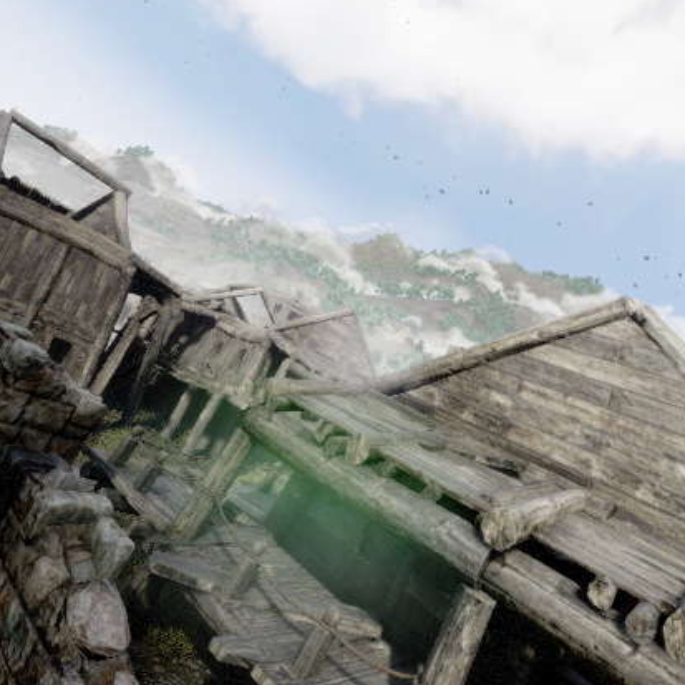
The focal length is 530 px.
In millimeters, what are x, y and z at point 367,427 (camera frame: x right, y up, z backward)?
(428, -1263, -8276)

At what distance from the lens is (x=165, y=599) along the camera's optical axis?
10.2m

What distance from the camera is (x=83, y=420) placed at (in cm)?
823

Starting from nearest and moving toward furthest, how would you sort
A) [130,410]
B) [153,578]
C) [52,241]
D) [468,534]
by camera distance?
[468,534]
[153,578]
[52,241]
[130,410]

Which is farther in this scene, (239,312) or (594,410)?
(239,312)

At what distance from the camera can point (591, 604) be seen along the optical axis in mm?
5443

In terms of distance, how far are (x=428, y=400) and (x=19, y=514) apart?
6240 mm

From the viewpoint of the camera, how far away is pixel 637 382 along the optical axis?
25.1ft

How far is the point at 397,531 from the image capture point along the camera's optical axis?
6561 millimetres

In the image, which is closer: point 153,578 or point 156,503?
point 153,578

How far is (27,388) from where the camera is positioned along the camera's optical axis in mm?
7599

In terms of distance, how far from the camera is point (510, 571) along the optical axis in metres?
5.74

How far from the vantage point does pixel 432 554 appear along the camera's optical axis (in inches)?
243

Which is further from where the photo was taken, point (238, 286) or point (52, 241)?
point (238, 286)

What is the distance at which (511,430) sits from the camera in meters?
8.72

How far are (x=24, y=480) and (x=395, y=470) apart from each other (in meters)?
4.59

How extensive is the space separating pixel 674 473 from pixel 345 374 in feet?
68.2

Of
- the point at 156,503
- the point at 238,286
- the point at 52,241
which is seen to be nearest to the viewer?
the point at 156,503

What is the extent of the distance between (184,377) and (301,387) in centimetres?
1552

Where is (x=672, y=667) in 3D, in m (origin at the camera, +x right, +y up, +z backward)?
(2.91, -2.83, -4.68)

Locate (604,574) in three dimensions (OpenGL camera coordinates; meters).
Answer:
(2.68, -2.34, -5.40)

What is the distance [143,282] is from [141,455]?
782cm

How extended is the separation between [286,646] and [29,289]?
615 inches
